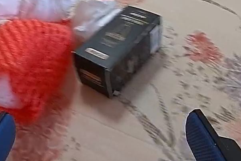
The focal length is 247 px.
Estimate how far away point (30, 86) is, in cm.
18.7
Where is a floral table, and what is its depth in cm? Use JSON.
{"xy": [239, 34], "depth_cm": 24.8}
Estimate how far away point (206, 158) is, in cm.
8.8
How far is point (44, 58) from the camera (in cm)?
19.4
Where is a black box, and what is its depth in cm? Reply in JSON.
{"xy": [119, 48], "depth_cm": 20.1}
